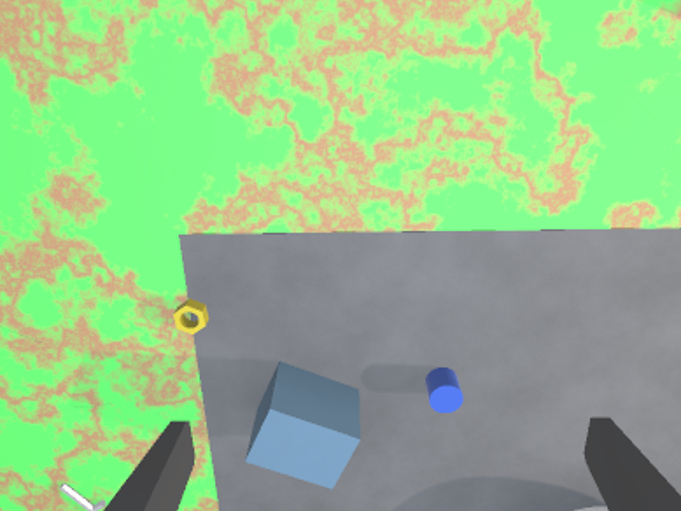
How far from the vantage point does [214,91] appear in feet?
1.073

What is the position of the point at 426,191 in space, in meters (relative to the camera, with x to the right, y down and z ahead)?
(0.054, -0.040, 0.348)

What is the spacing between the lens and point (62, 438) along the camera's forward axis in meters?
0.427

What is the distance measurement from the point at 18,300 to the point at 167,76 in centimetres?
18.4

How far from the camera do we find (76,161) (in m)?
0.344

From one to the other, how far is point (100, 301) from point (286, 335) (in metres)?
0.125

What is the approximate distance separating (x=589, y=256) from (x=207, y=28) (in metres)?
0.273

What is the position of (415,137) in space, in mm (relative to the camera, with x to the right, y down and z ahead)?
(45, -71, 335)

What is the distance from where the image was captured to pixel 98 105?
33.1cm

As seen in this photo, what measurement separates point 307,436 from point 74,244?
19.3 centimetres

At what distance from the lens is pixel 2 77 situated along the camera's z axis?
32.6 centimetres

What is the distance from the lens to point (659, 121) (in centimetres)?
32.9

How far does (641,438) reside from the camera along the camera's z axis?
16.61 inches

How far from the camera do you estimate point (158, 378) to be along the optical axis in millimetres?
405
